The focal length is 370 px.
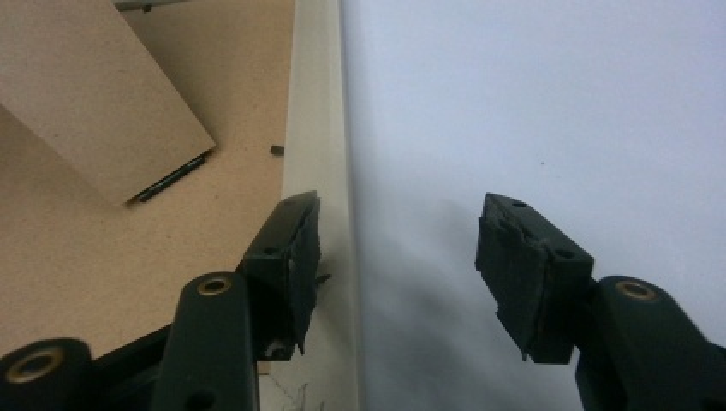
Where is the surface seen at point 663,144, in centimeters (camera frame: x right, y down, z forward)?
(11.7, -2.3, 14.3)

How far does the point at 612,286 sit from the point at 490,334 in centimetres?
5.7

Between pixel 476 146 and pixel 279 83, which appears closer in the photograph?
pixel 476 146

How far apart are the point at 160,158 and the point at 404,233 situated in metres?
0.114

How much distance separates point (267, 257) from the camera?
0.073m

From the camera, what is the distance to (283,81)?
0.191 metres

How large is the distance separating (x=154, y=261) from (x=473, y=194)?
125 mm

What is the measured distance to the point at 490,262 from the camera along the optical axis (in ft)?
0.285

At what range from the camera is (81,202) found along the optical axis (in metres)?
0.166

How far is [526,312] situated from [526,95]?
124 mm

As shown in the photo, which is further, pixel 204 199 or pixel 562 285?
pixel 204 199

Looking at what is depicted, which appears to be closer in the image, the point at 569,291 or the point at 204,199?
the point at 569,291

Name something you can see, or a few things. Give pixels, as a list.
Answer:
- cover [108,96]

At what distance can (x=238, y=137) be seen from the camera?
0.577ft

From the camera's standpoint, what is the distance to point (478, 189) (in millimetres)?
143

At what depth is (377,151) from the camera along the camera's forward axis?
0.158m

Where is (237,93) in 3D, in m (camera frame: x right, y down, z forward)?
(-0.064, -0.057, 0.190)

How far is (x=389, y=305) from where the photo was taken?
123mm
